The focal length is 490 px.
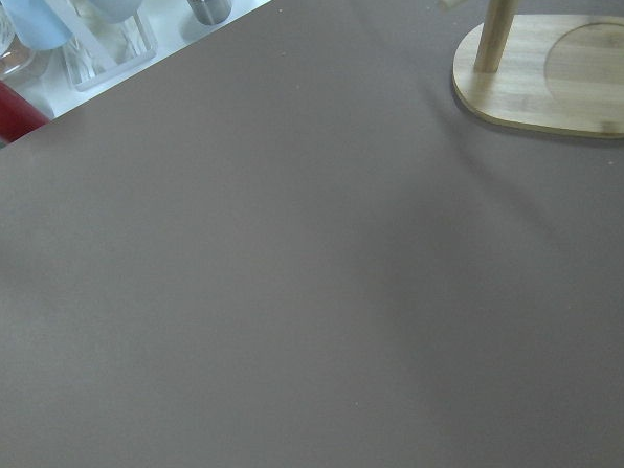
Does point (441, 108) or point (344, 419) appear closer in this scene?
point (344, 419)

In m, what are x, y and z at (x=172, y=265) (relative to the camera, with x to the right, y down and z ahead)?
(-0.145, 0.033, 0.509)

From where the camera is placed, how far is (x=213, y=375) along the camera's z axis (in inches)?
18.36

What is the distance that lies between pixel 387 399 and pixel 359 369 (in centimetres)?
3.6

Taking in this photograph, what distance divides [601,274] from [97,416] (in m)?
0.490

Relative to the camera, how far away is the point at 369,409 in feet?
1.421

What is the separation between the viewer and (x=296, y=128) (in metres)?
0.534

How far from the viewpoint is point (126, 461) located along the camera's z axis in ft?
1.493

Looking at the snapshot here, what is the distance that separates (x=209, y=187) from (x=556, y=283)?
35.7 cm

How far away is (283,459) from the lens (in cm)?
43.2

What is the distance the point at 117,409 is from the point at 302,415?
0.595 feet

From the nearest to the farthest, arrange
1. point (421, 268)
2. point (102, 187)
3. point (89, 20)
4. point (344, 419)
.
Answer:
1. point (344, 419)
2. point (421, 268)
3. point (102, 187)
4. point (89, 20)

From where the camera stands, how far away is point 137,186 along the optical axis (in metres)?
0.545

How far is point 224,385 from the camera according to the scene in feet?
1.513

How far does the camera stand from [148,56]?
722 millimetres

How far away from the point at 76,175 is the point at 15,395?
9.58 inches

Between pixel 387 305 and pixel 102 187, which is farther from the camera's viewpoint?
pixel 102 187

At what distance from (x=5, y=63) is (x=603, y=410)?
856 millimetres

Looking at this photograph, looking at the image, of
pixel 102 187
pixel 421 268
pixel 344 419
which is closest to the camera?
pixel 344 419

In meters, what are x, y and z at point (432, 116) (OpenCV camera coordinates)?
(0.127, -0.123, 0.510)

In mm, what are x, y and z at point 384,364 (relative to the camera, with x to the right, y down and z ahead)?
(66, 119, 443)

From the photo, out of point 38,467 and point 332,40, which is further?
point 332,40

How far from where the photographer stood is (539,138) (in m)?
0.483
